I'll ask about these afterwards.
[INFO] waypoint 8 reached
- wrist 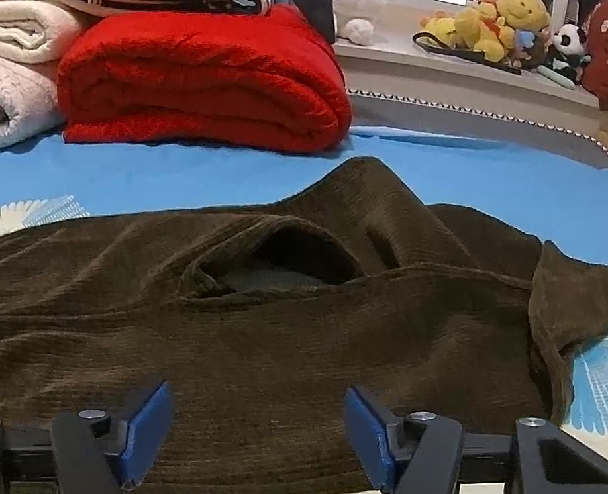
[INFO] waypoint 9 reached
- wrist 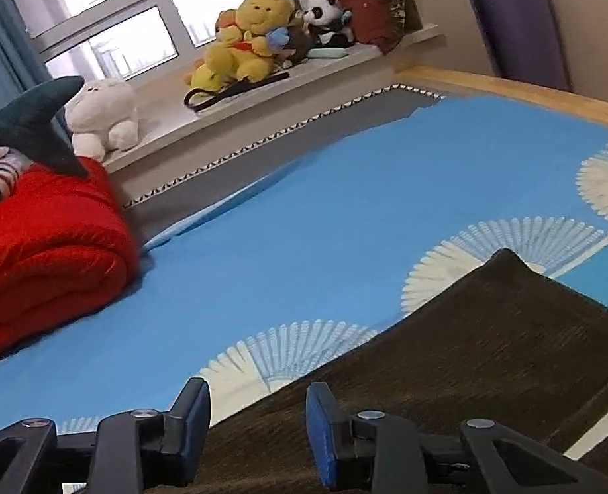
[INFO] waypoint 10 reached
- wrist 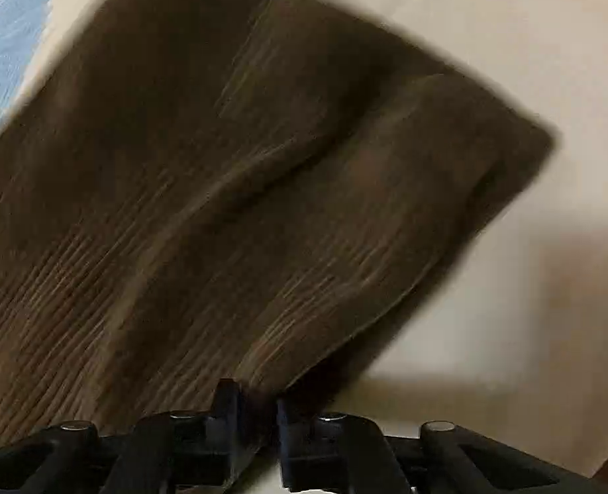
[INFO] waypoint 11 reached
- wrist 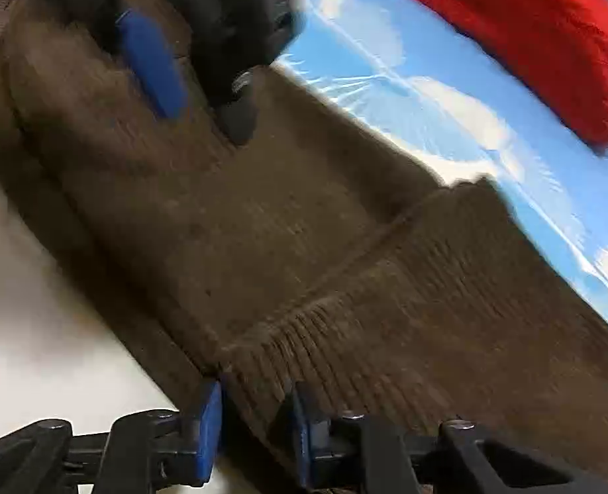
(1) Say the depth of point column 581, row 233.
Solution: 530 millimetres.
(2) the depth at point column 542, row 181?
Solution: 566 millimetres.
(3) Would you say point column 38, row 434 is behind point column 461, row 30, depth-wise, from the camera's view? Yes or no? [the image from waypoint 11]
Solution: No.
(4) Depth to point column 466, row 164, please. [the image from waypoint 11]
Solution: 482 millimetres.
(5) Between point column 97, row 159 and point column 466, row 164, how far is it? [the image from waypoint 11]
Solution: 365 millimetres.
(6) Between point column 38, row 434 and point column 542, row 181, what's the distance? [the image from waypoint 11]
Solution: 610 millimetres.
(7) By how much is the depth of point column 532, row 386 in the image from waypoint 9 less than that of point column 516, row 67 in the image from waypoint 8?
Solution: 1004 millimetres.
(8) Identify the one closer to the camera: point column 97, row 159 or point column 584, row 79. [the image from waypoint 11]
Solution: Point column 97, row 159.
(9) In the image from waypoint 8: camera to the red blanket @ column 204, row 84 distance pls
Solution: 876 millimetres.
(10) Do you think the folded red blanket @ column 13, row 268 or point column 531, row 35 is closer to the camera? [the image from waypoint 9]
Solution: The folded red blanket @ column 13, row 268.
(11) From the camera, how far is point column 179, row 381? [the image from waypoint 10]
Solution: 161 millimetres.
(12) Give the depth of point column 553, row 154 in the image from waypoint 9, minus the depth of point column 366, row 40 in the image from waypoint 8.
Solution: -651 millimetres.
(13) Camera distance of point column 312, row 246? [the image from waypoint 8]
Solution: 570 millimetres.
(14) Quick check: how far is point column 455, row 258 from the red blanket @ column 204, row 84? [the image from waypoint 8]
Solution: 562 millimetres.
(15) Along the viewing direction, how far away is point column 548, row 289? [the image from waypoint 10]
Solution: 168 millimetres.
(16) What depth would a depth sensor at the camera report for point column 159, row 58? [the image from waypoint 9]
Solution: 2060 millimetres.
